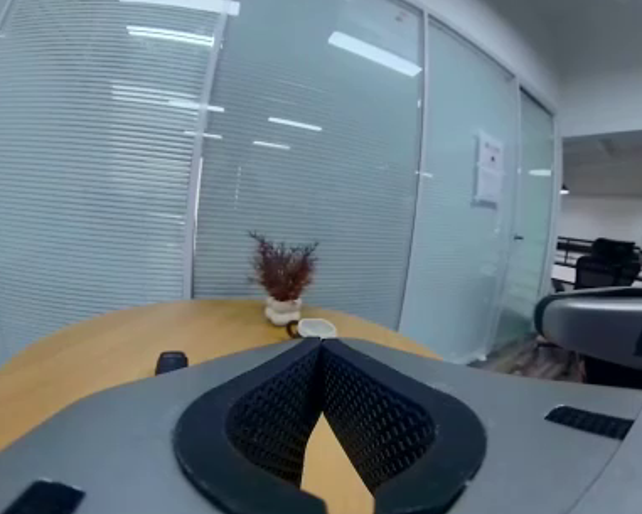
- If you measured straight from pixel column 197, row 83 to pixel column 107, row 150 with a ruler, what would you get? Use a full sentence.
- Measured point to point, pixel column 197, row 83 and pixel column 107, row 150 are 417 mm apart.
- Camera-to-pixel column 187, row 272 range? Use a full sentence.
- Pixel column 187, row 272 is at a depth of 889 mm.
- how far apart pixel column 226, row 154 and pixel column 187, row 272
Use a full sentence.
- Going straight from pixel column 226, row 154 to pixel column 187, row 272 covers 466 mm.
- Who is nearer to the camera, pixel column 432, row 145 or pixel column 197, row 83? Use a full sentence.
- Out of pixel column 432, row 145 and pixel column 197, row 83, closest to the camera is pixel column 197, row 83.
